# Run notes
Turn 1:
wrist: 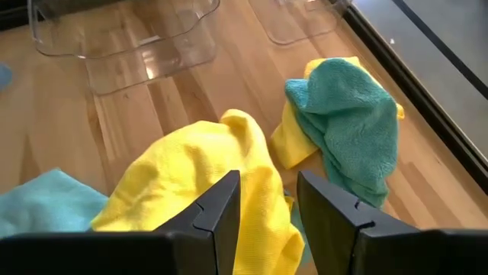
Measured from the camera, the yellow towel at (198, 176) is 29.1 cm away.
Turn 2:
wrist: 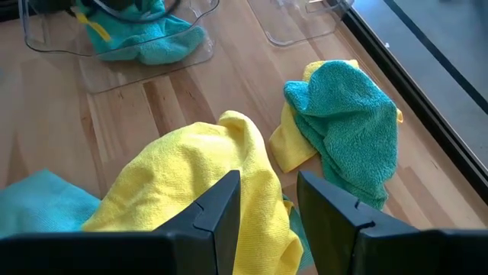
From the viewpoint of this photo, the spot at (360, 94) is 32.5 cm away.
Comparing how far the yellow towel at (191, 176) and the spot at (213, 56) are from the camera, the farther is the spot at (213, 56).
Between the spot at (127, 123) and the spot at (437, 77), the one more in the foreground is the spot at (127, 123).
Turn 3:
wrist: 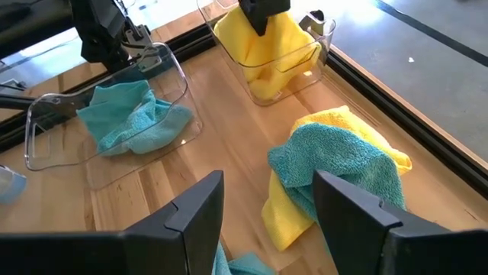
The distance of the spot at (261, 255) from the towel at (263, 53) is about 31.1 cm.
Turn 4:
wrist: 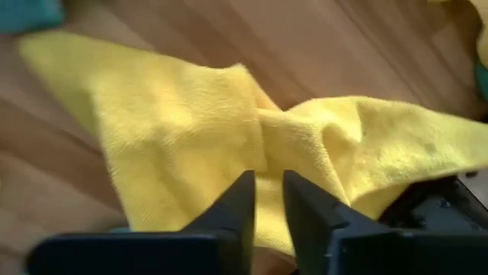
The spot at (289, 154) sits 16.1 cm from the camera.
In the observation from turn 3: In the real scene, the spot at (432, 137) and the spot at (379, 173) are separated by 13.6 cm, point to point.
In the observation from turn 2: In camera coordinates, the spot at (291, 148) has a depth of 35.6 cm.
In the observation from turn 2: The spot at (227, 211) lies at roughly 7.2 cm from the camera.
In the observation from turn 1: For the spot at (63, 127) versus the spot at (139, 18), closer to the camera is the spot at (63, 127).
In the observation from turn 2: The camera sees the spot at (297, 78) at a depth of 43.6 cm.
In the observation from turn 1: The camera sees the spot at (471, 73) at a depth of 155.5 cm.
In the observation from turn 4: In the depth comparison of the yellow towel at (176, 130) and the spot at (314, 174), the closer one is the yellow towel at (176, 130).
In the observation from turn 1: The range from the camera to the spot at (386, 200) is 35.7 cm.
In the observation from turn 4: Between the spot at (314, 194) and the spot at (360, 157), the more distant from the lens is the spot at (360, 157).
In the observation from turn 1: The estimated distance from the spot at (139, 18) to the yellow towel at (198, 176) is 37.7 cm.
